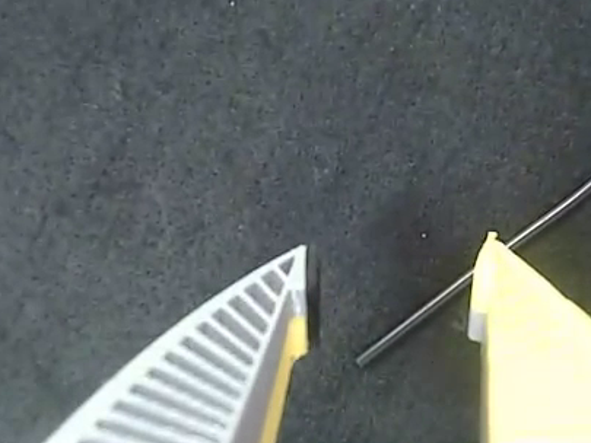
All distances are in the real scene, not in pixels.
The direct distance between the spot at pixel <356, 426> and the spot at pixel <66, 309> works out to seventy-six millimetres.
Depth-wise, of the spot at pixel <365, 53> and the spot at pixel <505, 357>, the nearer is the spot at pixel <505, 357>.
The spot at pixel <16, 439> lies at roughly one hundred seventy-one millimetres from the camera.
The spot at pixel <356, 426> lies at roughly one hundred sixty-nine millimetres from the camera.
